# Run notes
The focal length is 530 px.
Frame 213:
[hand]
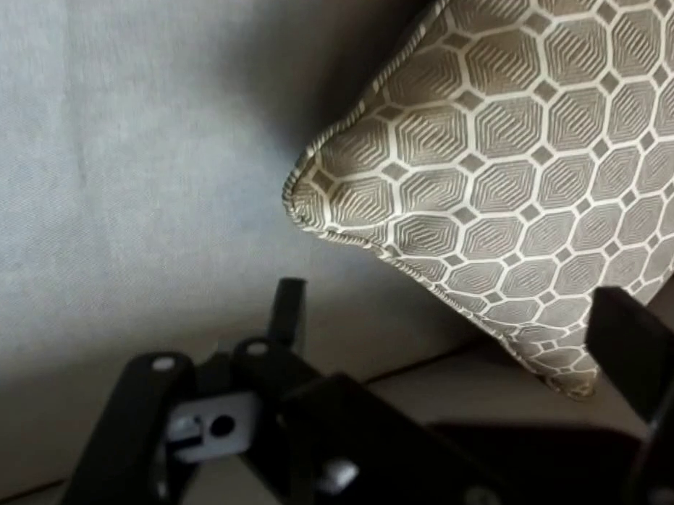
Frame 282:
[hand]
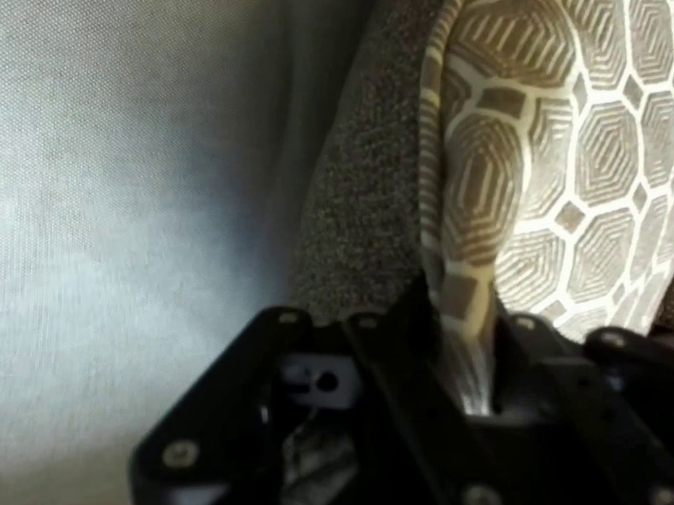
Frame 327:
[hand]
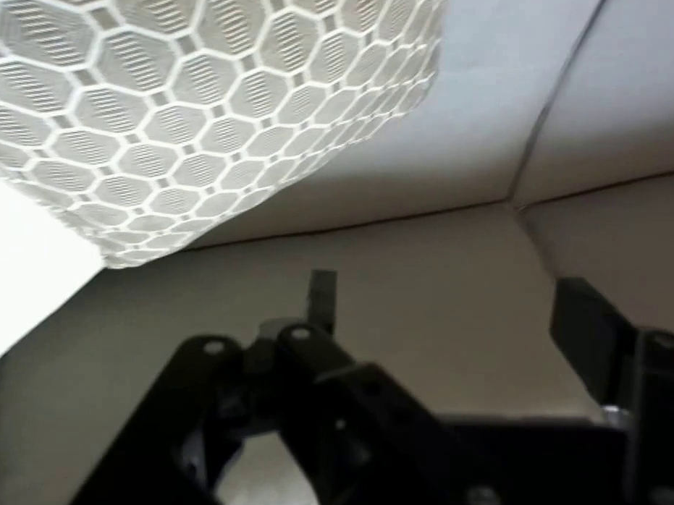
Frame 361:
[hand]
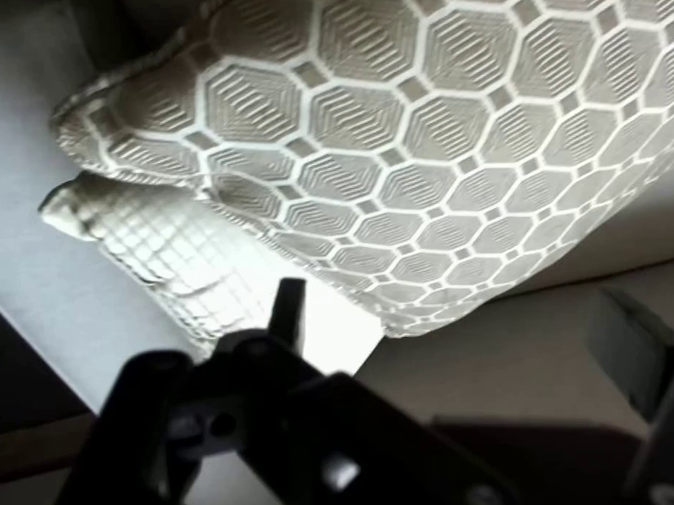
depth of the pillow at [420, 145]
30.5 centimeters

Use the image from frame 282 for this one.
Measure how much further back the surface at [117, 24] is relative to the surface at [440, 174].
9.9 centimeters

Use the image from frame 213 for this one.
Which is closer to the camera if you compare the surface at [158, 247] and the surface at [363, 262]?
The surface at [158, 247]

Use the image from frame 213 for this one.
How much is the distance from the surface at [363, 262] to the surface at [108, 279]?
22.4 centimeters

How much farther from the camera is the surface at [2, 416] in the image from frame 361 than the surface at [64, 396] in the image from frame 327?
73.6 centimeters

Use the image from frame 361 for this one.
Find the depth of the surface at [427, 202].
34.4 centimeters

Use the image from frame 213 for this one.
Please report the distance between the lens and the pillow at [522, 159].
36.2 centimeters

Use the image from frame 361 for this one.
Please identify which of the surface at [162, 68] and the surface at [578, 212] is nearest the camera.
The surface at [162, 68]

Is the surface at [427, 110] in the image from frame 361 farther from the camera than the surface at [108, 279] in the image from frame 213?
No

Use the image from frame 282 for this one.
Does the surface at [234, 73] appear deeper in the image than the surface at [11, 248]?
Yes

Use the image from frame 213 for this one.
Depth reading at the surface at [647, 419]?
13.0 centimeters

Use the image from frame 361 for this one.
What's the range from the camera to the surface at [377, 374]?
73.5 centimeters

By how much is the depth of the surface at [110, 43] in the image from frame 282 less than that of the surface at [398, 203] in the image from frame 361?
9.1 centimeters

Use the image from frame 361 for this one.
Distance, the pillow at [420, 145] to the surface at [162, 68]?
14.5 centimeters

